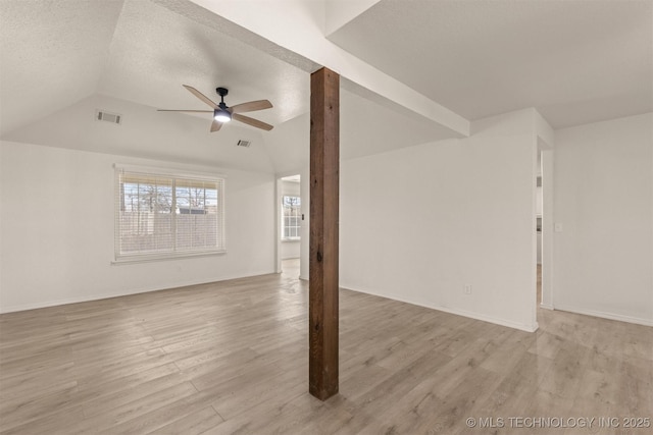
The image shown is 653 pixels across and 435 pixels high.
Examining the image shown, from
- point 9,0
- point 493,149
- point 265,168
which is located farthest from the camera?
point 265,168

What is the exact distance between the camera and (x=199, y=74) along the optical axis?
10.3ft

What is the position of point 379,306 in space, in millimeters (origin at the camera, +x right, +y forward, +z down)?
(789, 4398, 1333)

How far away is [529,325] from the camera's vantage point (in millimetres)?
3395

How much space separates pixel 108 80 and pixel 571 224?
6.18 meters

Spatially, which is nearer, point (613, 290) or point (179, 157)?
point (613, 290)

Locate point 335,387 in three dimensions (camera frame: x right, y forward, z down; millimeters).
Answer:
(64, 2178, 1266)

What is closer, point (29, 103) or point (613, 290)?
point (29, 103)

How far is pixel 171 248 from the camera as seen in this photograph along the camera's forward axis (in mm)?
5660

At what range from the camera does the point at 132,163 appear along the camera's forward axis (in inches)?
204

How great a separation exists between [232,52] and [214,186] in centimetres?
400

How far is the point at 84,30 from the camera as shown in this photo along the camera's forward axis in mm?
2096

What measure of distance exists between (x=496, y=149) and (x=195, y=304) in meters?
4.77

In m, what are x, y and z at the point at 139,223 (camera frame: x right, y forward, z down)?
(-3.38, 5.29, 0.11)

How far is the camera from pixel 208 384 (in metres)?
2.29

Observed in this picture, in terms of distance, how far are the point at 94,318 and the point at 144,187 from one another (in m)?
2.42

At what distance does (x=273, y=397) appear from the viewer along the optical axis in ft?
6.97

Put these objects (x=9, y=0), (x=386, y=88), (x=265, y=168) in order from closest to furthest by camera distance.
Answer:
(x=9, y=0) → (x=386, y=88) → (x=265, y=168)

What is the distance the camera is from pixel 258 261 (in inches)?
271

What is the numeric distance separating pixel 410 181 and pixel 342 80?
266cm

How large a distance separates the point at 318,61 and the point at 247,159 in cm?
452

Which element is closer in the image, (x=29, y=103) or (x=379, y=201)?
(x=29, y=103)

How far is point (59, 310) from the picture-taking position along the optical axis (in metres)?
4.21
